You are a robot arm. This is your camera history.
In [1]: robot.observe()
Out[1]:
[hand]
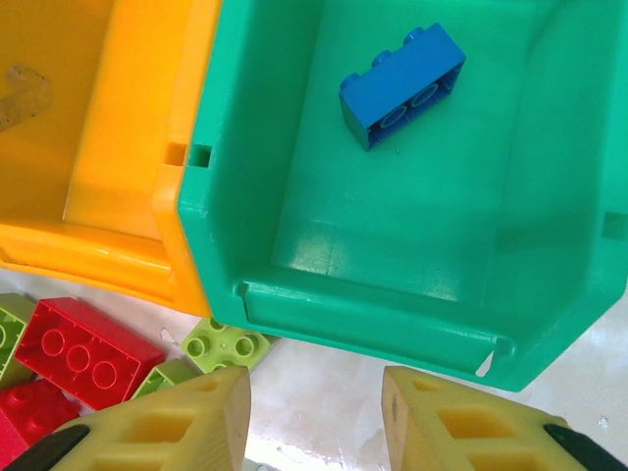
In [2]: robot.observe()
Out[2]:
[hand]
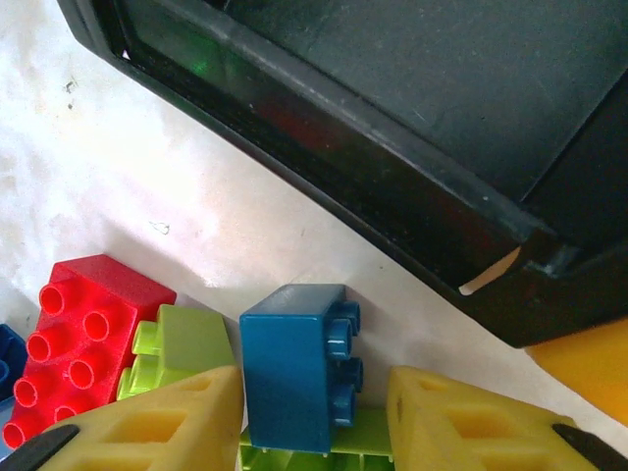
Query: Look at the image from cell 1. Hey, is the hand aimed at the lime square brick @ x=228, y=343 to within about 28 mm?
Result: no
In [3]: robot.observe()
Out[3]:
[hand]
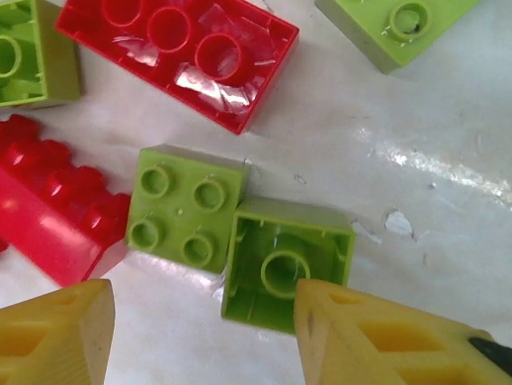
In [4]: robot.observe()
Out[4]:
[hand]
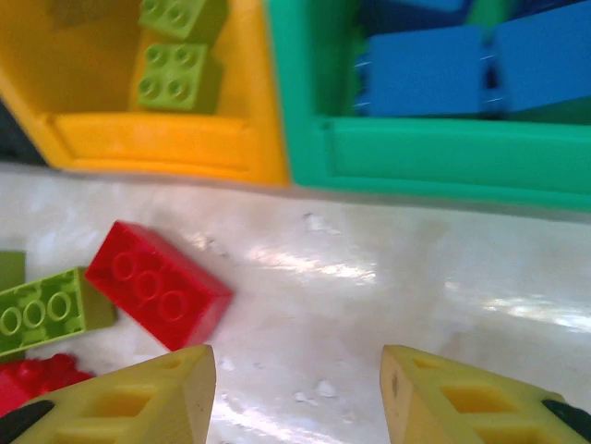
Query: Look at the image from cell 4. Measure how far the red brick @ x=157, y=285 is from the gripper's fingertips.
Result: 93 mm away.
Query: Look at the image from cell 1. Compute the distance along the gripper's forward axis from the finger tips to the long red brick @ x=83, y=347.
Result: It's 73 mm.
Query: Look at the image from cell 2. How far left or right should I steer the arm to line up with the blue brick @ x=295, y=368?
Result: My estimate is 5 mm left.
